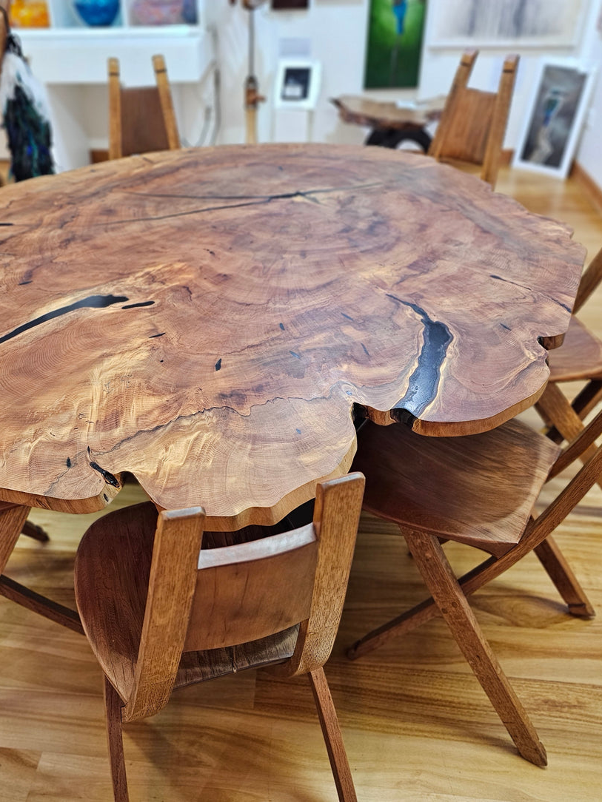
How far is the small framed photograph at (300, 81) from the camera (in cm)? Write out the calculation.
Opposite edges: (297, 59), (297, 108)
True span ≈ 24.9 cm
Span in the image = 108 - 59 = 49 px
Focal length ≈ 720 px
Distance from the camera = focal length * true span / span in the image = 720 * 24.9 / 49 = 365.9 cm
